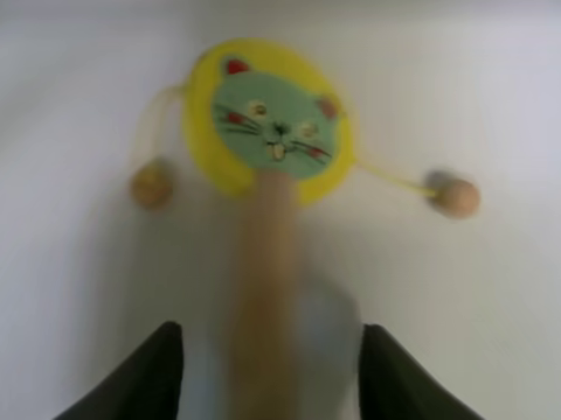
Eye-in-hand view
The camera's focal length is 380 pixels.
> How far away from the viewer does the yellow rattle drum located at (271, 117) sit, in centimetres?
11
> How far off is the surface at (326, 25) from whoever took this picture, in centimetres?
13
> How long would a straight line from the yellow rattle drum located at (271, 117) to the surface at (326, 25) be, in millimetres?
44
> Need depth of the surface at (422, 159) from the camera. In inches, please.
5
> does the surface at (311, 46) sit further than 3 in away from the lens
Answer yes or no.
yes
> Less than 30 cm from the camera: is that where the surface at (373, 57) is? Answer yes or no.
yes
